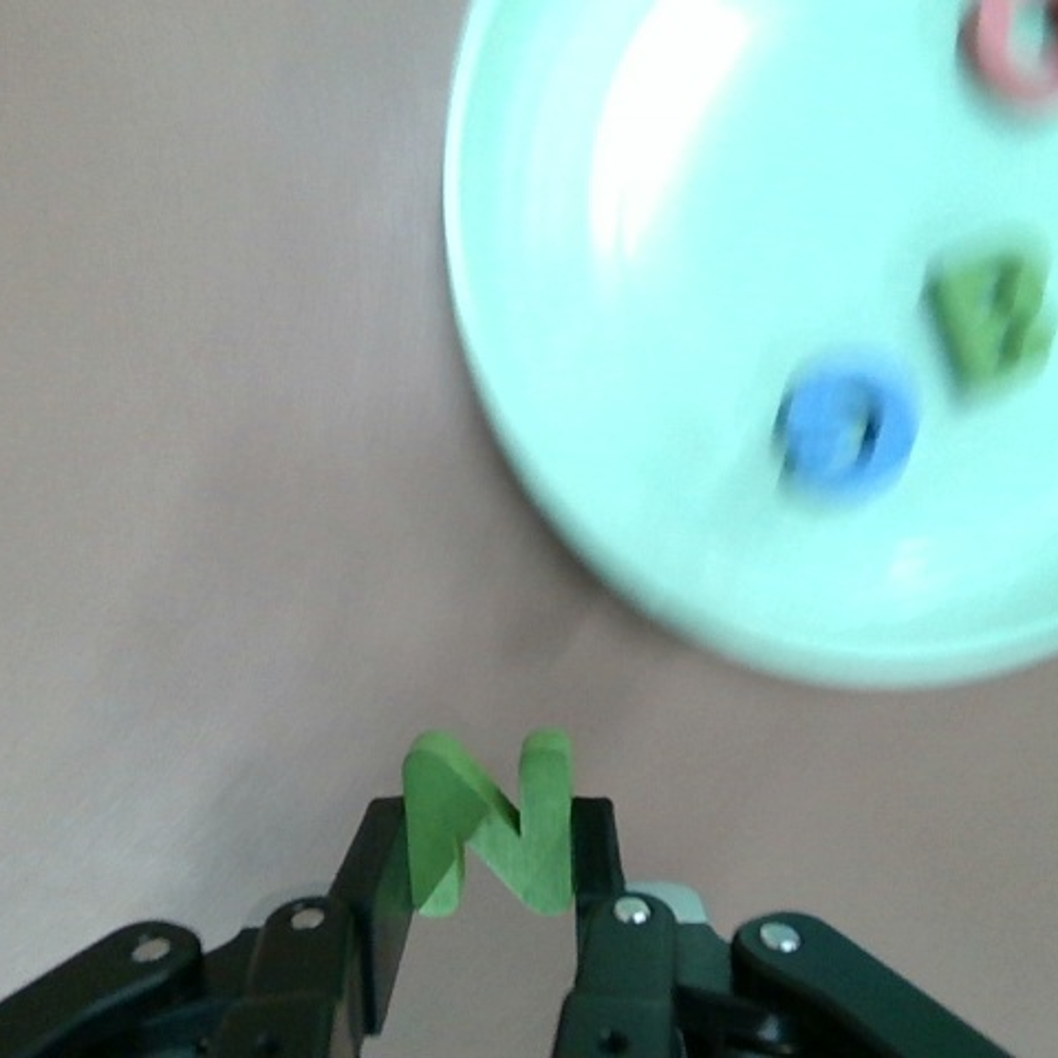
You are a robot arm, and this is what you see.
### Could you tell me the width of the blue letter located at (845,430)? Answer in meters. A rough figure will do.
0.03 m

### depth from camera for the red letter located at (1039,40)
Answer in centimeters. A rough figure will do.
19 cm

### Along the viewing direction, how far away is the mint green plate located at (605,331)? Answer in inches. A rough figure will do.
8 in

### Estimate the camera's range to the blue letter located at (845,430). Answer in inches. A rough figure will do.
8 in

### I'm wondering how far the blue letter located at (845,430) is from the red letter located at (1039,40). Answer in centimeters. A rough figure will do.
10 cm

